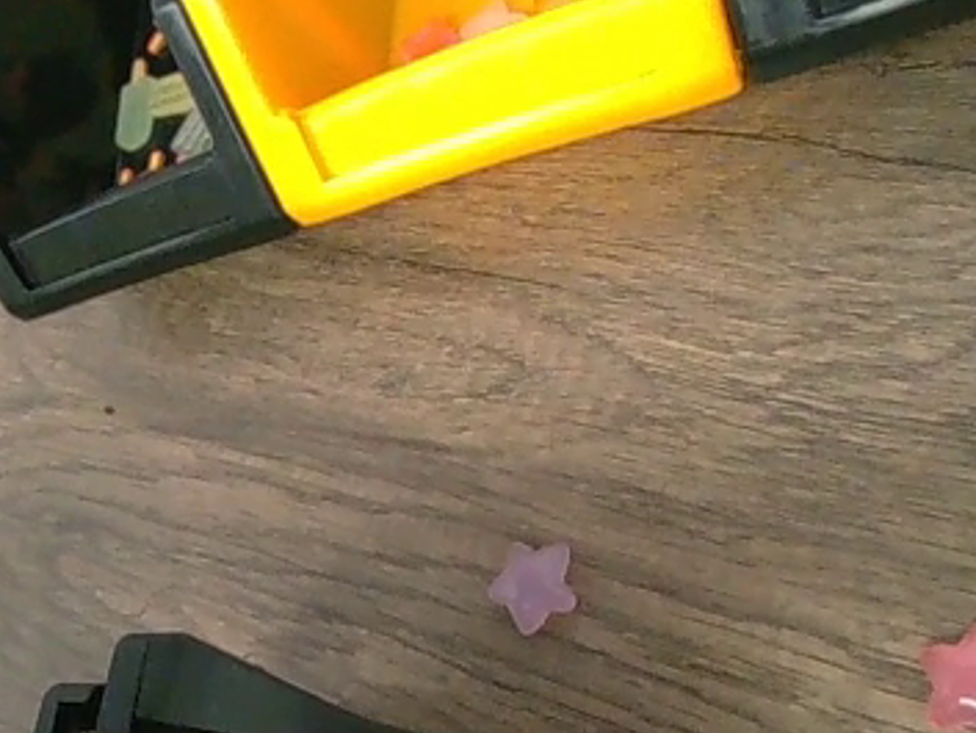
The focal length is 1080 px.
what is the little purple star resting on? the purple star is on a surface with a brown wood-grain look.
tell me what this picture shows a small purple star lies on a wood-grain surface, with a yellow bin at the top and part of a pink object at the right edge.
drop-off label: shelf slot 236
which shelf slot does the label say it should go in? it should go in shelf slot 236.
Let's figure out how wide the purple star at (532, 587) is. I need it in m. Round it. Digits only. 0.02
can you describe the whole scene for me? a wood-grain surface fills most of the view, with a small purple star lying on it and a pink object cut off at the right edge. at the top there's a bright yellow bin with some pinkish pieces inside, between black parts. another black part pokes in at the bottom left.
